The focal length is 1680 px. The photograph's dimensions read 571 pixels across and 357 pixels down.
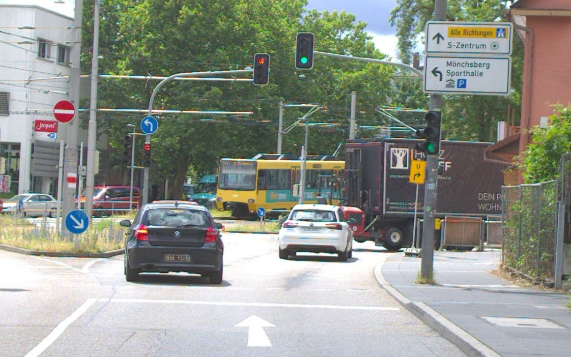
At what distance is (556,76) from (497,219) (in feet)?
36.4

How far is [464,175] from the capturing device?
5587 centimetres

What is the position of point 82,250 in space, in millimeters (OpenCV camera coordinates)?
(-4879, 1717, 40333)

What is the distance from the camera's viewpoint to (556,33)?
4382cm

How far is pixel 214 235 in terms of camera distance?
29190mm

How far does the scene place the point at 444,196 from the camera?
161ft

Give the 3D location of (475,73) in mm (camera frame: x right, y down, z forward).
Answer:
(3498, -1924, 31114)

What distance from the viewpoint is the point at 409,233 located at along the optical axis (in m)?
55.0

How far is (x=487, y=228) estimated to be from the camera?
177 feet

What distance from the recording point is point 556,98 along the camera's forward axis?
4378cm

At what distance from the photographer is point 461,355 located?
54.4ft

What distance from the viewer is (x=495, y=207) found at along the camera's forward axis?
5636 centimetres

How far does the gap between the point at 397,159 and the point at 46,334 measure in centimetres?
3745

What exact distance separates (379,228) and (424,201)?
8.35 metres

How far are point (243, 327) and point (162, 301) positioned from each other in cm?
445

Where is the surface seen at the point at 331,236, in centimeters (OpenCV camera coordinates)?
(121, 151, 4396)

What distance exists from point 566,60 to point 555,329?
25242mm
